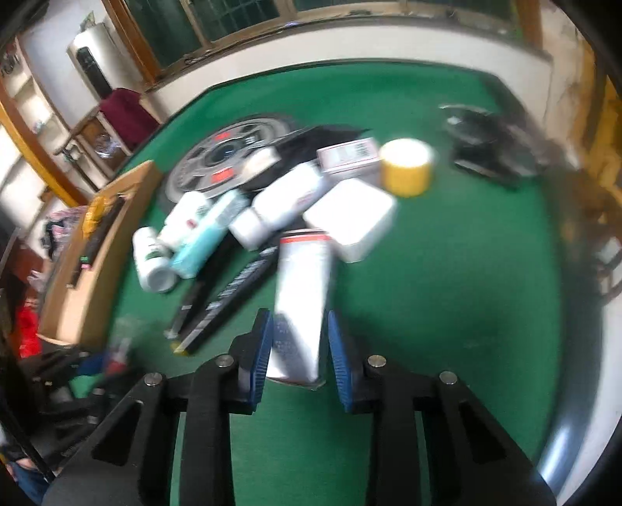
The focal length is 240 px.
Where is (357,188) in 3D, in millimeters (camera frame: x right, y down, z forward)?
(42, -49, 166)

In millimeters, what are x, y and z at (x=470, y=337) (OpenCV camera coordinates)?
(104, 49, 113)

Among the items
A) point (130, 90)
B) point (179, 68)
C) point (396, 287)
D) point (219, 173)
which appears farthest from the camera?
point (179, 68)

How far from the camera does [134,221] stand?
26.6cm

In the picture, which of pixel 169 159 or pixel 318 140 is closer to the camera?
pixel 318 140

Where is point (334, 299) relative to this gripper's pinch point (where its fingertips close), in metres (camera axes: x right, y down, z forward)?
(0.021, -0.009, 0.024)

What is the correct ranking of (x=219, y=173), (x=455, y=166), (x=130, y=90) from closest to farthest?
(x=455, y=166)
(x=219, y=173)
(x=130, y=90)

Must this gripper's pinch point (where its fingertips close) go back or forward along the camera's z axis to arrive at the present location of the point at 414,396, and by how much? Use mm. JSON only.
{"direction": "back", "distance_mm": 66}

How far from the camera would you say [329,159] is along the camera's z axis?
7.06 inches

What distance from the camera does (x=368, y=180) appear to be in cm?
17.9

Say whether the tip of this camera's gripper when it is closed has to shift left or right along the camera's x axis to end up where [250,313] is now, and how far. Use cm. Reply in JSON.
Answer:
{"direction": "left", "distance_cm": 3.5}

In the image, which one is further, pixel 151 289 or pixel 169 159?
pixel 169 159

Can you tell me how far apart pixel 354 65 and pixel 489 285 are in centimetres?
54.1

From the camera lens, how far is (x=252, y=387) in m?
0.070

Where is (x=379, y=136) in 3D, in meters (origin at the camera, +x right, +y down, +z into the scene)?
(0.089, -0.133, 0.233)

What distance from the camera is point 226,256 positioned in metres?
0.196

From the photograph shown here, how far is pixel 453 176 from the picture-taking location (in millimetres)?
177

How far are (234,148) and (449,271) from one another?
11.80 inches

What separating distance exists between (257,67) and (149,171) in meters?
1.234

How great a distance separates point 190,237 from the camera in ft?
0.544

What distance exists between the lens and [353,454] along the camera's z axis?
98 mm

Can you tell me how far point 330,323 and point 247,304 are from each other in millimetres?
78

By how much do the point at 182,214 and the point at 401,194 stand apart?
195 mm

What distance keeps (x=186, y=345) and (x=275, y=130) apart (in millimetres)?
283

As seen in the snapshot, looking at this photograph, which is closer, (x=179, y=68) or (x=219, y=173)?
(x=219, y=173)

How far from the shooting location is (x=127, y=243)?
0.249 metres

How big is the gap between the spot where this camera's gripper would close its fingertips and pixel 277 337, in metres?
0.016
